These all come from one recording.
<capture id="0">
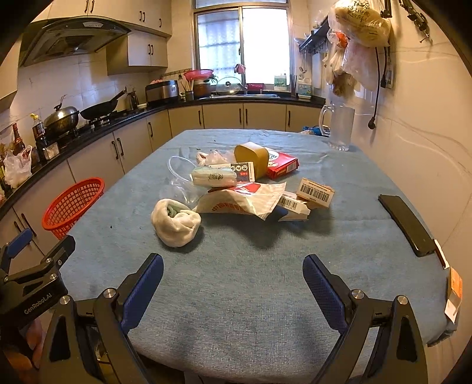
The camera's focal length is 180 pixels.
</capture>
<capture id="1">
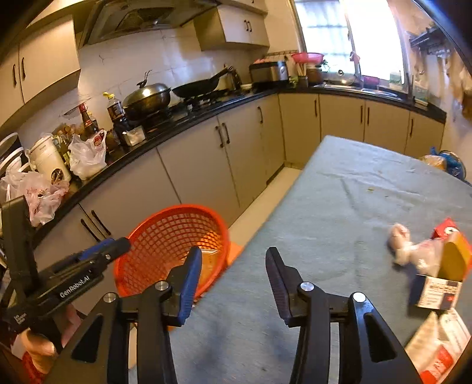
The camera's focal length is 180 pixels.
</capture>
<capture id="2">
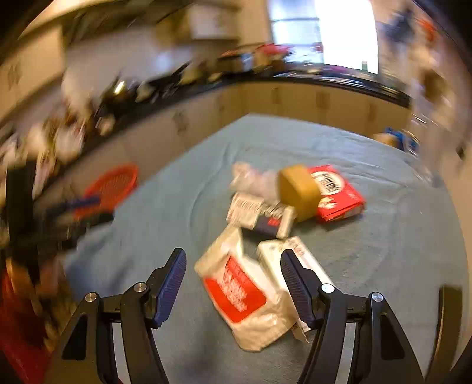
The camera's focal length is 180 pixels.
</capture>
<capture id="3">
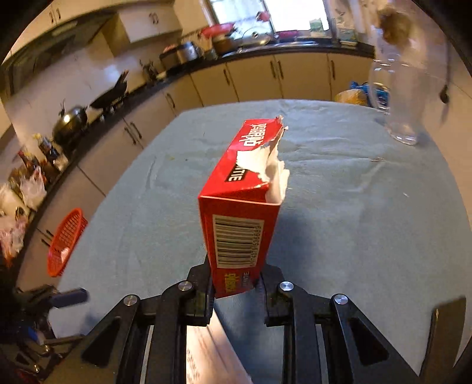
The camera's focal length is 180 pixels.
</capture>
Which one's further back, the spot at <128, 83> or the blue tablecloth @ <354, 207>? the spot at <128, 83>
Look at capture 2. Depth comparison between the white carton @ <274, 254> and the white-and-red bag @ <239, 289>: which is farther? the white carton
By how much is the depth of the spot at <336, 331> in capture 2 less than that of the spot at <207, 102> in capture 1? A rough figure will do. 980 mm
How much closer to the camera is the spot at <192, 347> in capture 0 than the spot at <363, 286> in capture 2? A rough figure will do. 36 mm
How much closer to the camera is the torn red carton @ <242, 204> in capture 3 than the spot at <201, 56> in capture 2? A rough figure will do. 1419 mm
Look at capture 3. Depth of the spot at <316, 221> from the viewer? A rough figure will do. about 182 mm
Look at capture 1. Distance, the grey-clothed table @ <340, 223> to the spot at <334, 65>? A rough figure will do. about 1885 mm
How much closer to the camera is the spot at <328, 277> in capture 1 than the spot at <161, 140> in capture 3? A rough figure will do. 245 mm
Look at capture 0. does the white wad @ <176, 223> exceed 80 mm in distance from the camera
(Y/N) Y
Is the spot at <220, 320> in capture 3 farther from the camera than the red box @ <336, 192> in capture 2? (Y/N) N
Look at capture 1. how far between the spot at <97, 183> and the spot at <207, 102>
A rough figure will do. about 835 mm
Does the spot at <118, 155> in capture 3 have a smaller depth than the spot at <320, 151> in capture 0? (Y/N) N
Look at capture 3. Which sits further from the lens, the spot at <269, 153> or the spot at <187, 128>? the spot at <187, 128>
